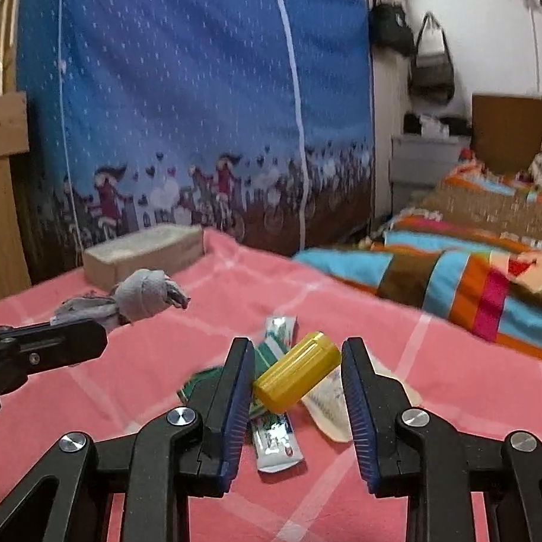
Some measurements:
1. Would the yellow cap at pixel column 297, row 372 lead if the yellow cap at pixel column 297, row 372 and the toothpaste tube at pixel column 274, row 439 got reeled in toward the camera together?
yes
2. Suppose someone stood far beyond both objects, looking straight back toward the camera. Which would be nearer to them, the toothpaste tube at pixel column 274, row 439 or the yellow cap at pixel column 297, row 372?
the toothpaste tube
